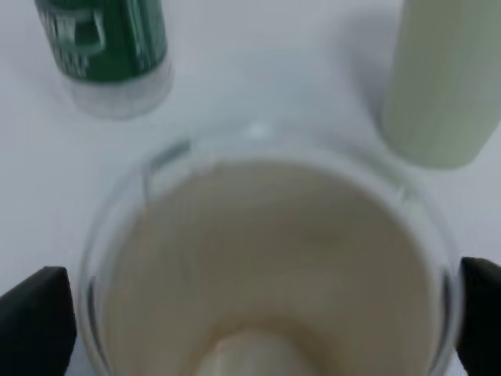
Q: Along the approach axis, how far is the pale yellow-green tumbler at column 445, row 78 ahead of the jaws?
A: For the fingertips to be even with the pale yellow-green tumbler at column 445, row 78, the arm must advance 0.103m.
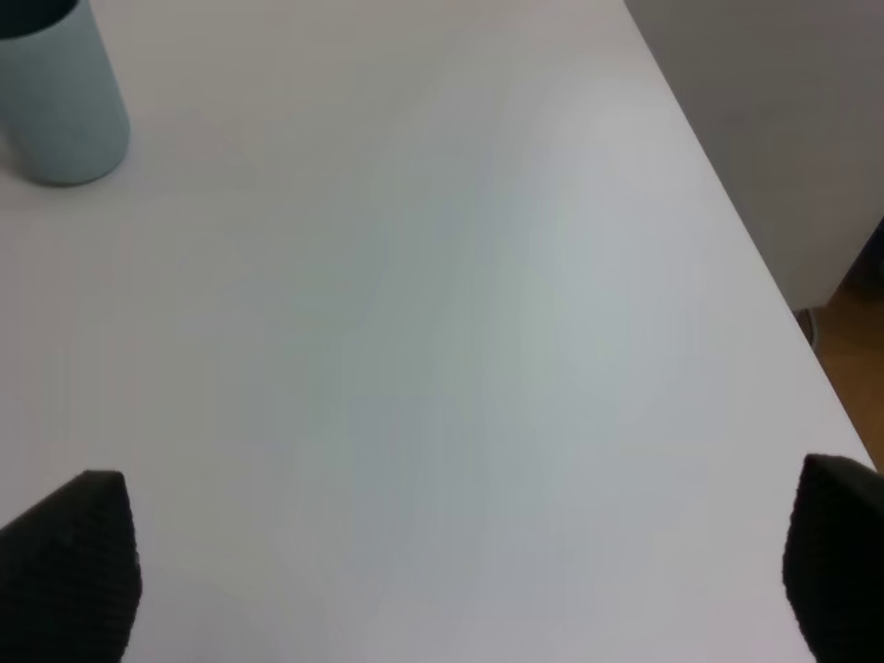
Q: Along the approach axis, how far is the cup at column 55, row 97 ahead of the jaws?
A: For the fingertips to be even with the cup at column 55, row 97, the arm must advance 0.334m.
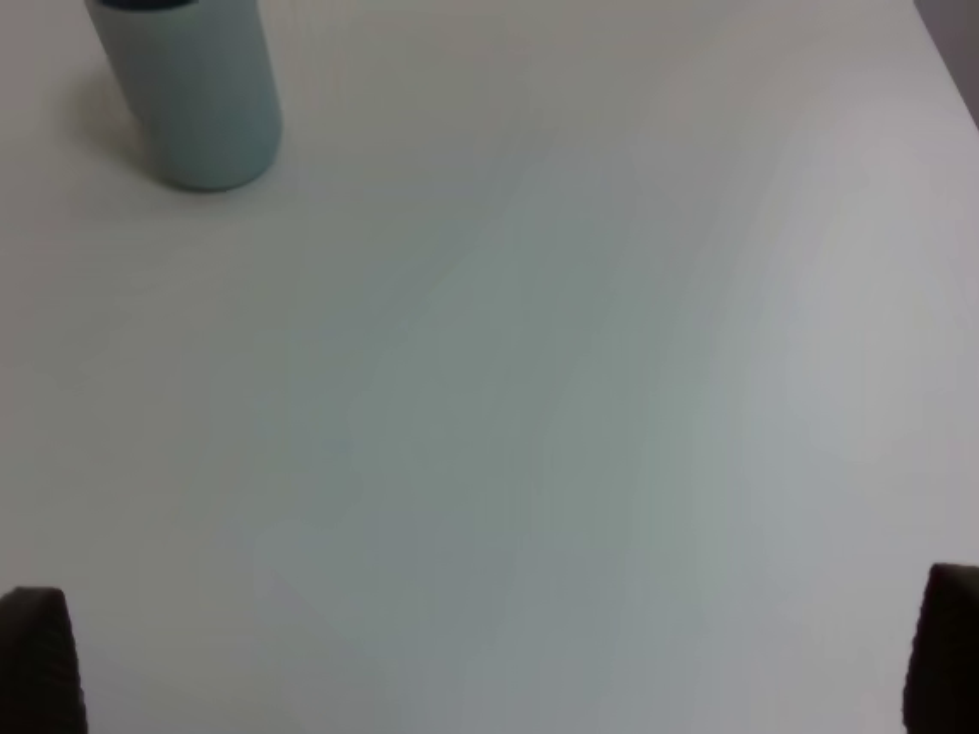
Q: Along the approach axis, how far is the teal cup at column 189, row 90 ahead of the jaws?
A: For the fingertips to be even with the teal cup at column 189, row 90, the arm must advance 0.351m.
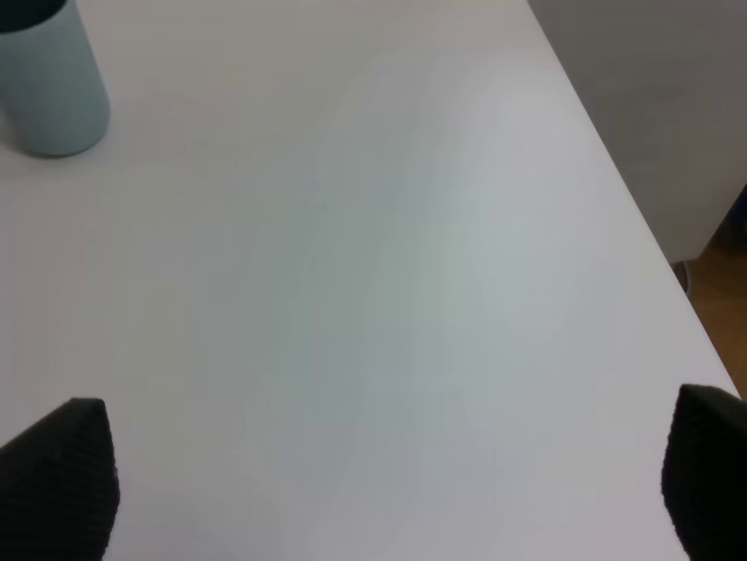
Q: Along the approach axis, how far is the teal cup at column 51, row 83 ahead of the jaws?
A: For the fingertips to be even with the teal cup at column 51, row 83, the arm must advance 0.336m.
